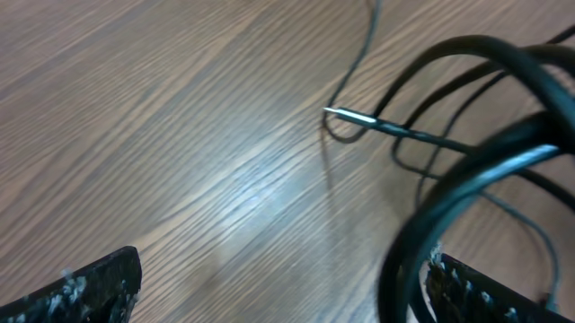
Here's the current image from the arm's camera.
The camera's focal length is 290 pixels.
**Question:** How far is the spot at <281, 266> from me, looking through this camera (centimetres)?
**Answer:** 27.5 cm

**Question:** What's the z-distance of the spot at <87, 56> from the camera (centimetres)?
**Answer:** 31.6 cm

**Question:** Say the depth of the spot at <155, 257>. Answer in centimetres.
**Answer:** 27.0 cm

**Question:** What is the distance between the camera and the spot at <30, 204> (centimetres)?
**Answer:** 27.4 cm

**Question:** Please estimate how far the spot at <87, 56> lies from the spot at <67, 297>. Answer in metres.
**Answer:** 0.337 m

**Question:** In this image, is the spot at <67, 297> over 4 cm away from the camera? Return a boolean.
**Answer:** true

